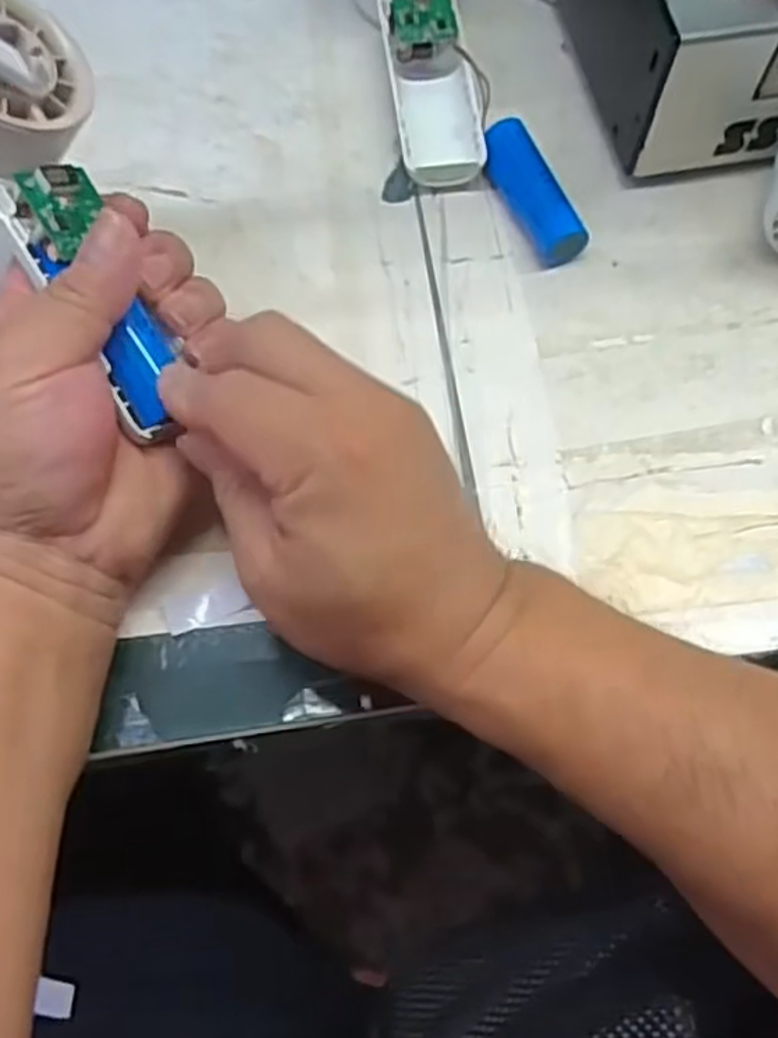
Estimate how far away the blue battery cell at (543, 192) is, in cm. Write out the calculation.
Edges: (490, 126), (571, 261)
Real size ≈ 7.2 cm
Size in the image = √((571 − 490)² + (261 − 126)²) = 157 px
Focal length ≈ 870 px
Distance = focal length × real size ÷ size in the image = 870 × 7.2 ÷ 157 = 39.9 cm
